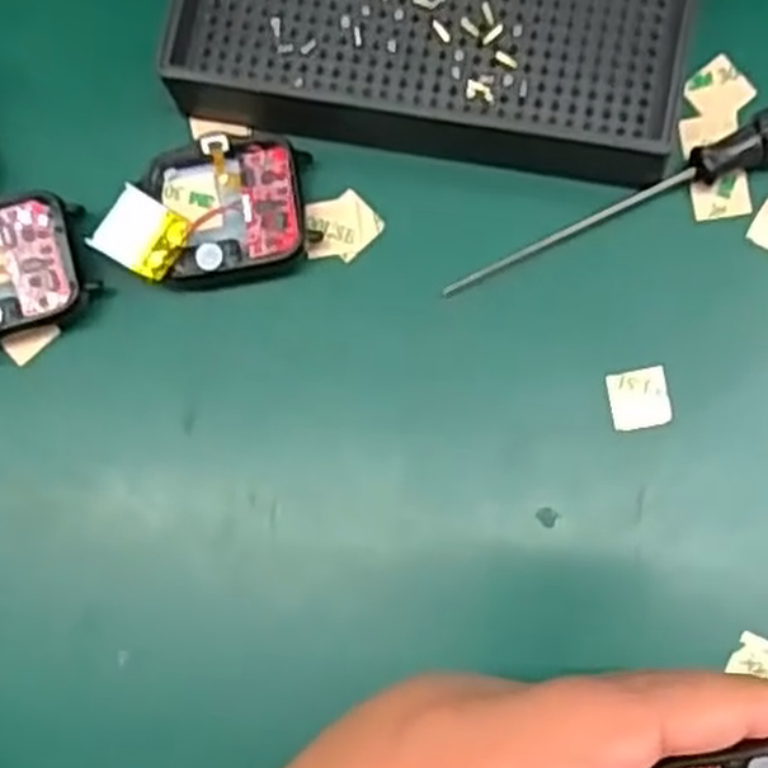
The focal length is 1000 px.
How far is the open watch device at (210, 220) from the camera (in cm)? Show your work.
Edge pixels: (87, 240), (306, 240)
Actual size: about 6.0 cm
Size in the image = 306 - 87 = 219 px
Distance = focal length * actual size / size in the image = 1000 * 6.0 / 219 = 27.4 cm
